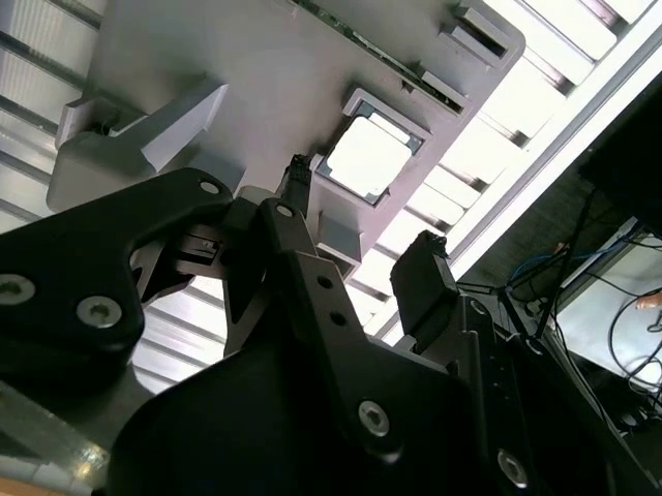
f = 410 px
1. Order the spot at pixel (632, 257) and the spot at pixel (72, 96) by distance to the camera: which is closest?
spot at pixel (72, 96)
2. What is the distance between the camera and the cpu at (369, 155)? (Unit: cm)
25.8
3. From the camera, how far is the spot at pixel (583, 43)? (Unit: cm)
24.2
